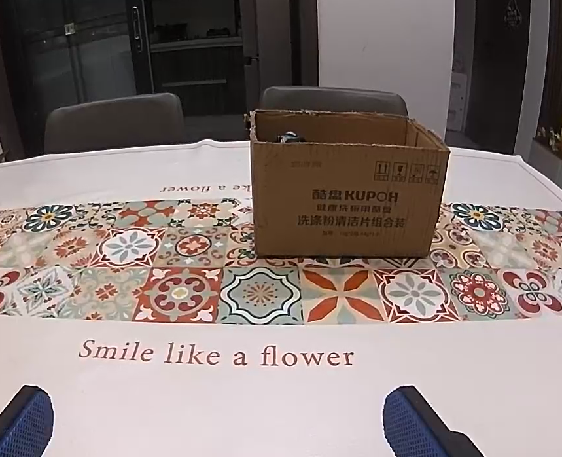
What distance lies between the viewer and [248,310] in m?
0.432

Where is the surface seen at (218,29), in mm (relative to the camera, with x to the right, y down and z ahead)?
(-530, -1951, 3548)

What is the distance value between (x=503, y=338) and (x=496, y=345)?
0.053ft

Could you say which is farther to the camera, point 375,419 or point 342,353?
point 342,353

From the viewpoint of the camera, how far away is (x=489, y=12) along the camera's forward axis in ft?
9.701

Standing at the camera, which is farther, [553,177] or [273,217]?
[553,177]

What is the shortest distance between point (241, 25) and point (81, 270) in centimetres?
164.2

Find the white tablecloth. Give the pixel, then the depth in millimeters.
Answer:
(222, 451), 284 millimeters

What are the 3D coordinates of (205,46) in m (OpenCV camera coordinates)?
(-0.628, -1.670, 3.353)

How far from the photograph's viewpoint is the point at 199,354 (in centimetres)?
37.4

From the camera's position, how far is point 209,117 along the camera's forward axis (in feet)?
12.058

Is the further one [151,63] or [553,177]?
[553,177]

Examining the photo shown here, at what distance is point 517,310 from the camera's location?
1.434ft

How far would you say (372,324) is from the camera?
416 millimetres

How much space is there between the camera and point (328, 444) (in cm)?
29.2

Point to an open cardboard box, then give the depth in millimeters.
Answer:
(346, 196), 470 millimeters

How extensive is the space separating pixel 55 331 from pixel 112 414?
14.3cm

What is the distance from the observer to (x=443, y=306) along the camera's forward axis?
0.442 meters

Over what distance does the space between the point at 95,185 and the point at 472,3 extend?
3.957m
